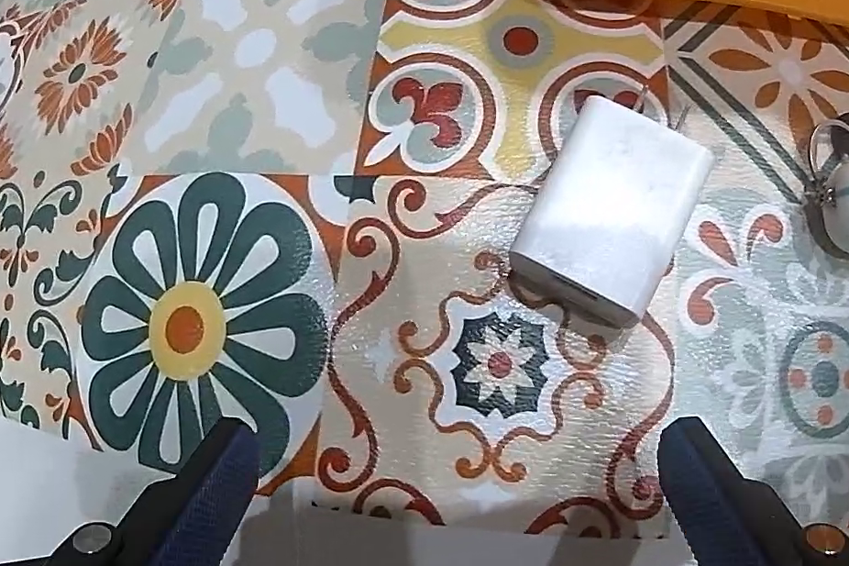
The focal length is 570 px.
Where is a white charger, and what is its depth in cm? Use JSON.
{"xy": [606, 221], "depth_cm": 12.7}
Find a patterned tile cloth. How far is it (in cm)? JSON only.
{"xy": [246, 79], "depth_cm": 17.6}
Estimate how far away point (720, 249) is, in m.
0.14
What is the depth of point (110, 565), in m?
0.06
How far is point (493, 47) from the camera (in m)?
0.17
